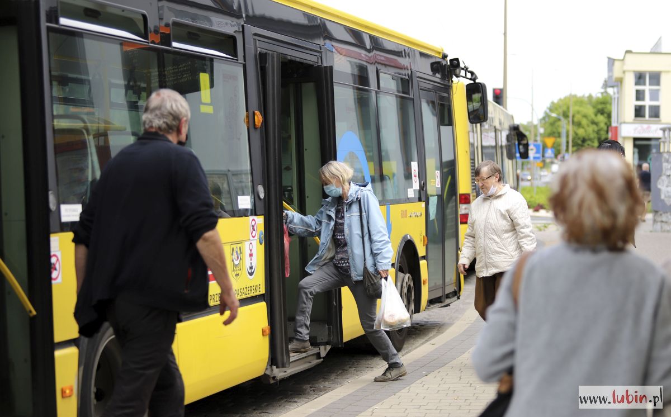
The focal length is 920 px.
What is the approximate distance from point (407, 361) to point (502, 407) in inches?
230

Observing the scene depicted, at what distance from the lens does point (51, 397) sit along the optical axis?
14.6 feet

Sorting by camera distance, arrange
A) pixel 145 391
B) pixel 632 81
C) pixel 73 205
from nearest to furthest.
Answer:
pixel 145 391
pixel 73 205
pixel 632 81

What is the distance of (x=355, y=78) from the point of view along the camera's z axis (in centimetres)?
830

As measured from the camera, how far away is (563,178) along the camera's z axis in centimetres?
261

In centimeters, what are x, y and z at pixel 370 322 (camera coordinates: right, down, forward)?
(29, 93, 753)

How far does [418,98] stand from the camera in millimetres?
9852

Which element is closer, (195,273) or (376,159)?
(195,273)

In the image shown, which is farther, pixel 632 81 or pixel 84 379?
pixel 632 81

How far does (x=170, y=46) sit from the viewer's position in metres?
5.56

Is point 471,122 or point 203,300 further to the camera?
point 471,122

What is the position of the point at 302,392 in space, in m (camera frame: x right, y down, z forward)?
(-0.28, 1.53, 7.64)

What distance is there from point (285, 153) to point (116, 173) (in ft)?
12.8

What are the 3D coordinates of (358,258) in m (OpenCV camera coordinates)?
(0.19, 0.40, 7.36)

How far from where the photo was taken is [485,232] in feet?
24.2

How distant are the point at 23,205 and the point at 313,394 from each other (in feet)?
12.2

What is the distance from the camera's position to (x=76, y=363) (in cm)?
463

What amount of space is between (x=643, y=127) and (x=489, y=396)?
183 ft

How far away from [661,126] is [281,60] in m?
55.3

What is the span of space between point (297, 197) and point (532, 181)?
4592cm

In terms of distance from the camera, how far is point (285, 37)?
6961 millimetres

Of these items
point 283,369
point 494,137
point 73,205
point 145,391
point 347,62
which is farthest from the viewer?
point 494,137

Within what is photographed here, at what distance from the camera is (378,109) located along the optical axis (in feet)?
28.8
